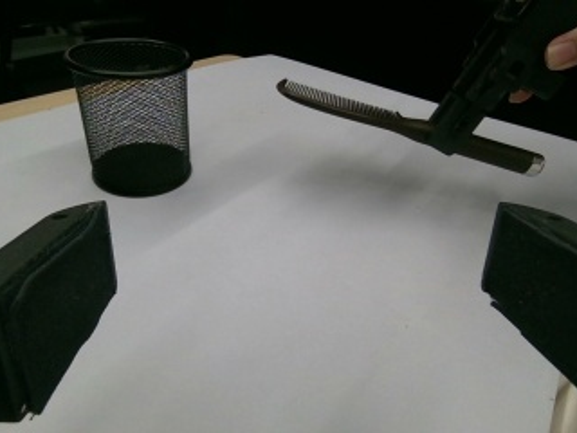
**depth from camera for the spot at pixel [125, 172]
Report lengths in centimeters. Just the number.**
29.3

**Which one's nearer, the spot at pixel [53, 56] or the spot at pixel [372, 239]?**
spot at pixel [372, 239]

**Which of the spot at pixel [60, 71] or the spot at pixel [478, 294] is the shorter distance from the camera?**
spot at pixel [478, 294]

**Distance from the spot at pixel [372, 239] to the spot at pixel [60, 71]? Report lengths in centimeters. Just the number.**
116.4

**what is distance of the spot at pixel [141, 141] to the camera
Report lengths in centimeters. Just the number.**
28.1

